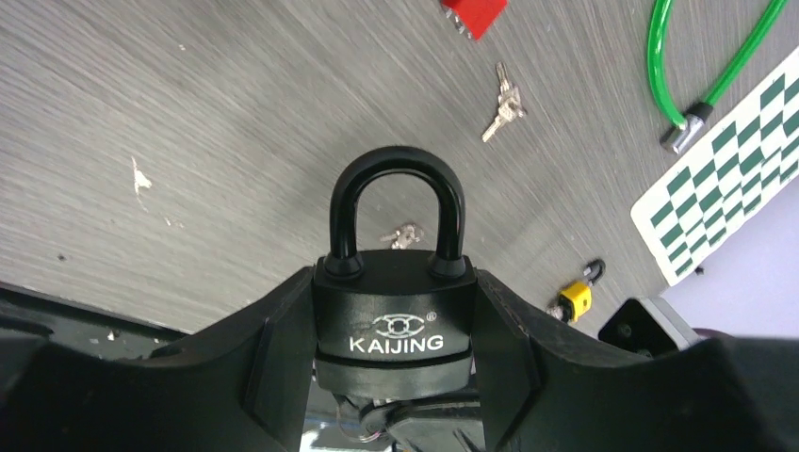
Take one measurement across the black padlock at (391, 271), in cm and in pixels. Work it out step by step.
Real span: about 5.2 cm
Opposite edges: (315, 268), (475, 276)
Span in the image = sqrt((475 - 315)^2 + (276 - 268)^2) = 160 px
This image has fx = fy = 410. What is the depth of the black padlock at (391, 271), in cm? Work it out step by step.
Distance from the camera = focal length * real span / span in the image = 410 * 5.2 / 160 = 13.3 cm
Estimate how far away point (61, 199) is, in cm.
23.1
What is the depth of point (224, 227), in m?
0.29
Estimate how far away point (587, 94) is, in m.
0.37
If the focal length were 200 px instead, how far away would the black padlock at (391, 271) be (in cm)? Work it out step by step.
Distance from the camera = focal length * real span / span in the image = 200 * 5.2 / 160 = 6.5 cm
